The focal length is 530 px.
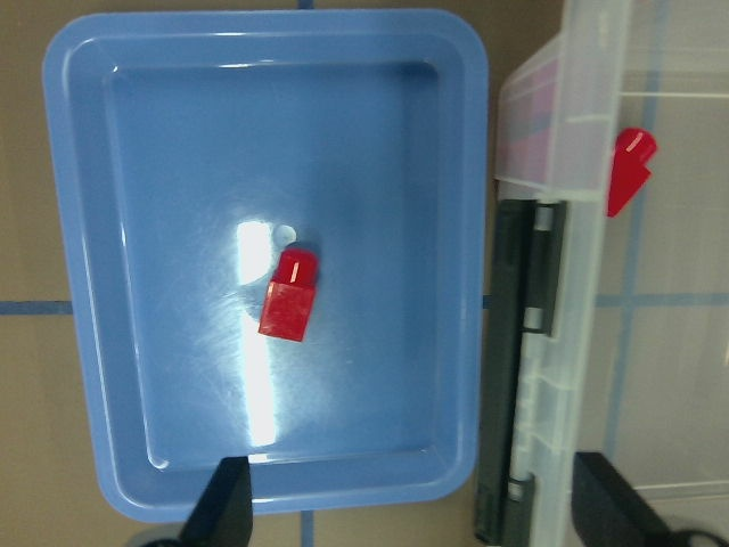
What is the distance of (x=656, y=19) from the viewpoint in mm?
351

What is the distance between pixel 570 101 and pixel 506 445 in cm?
15.1

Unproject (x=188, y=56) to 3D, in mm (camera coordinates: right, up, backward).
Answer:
(-109, 134, -323)

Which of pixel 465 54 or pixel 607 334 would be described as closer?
pixel 465 54

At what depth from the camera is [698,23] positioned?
354 millimetres

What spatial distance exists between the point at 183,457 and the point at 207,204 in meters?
0.188

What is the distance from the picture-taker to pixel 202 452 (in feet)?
1.283

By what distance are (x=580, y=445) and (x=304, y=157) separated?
1.001 feet

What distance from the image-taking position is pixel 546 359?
220mm

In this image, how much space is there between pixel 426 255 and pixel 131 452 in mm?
249

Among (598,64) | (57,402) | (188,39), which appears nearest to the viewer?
(598,64)

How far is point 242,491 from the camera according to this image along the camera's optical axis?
5.35 inches

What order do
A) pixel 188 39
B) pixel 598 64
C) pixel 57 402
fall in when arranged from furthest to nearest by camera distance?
pixel 57 402, pixel 188 39, pixel 598 64

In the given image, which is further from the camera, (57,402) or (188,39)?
(57,402)

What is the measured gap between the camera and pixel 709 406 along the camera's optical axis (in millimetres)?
418

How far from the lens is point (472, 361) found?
0.363 meters

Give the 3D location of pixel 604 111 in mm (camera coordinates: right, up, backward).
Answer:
(87, 60, -193)

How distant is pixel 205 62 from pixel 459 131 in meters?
0.165

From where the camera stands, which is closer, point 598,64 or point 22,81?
point 598,64

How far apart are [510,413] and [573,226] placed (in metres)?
0.090

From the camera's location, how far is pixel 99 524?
396mm

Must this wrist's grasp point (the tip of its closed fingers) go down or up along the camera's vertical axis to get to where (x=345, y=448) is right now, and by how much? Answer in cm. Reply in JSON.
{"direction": "down", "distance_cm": 7.3}

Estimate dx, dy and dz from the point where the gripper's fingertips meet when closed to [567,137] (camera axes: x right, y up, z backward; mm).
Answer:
(64, 110, -42)

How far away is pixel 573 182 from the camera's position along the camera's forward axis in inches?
8.01

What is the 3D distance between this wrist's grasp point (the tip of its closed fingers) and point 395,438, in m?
0.250

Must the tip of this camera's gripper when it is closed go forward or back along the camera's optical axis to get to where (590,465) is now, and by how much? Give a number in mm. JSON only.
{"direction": "back", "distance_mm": 26}

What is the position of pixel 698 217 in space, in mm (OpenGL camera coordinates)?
(242, 43, -385)
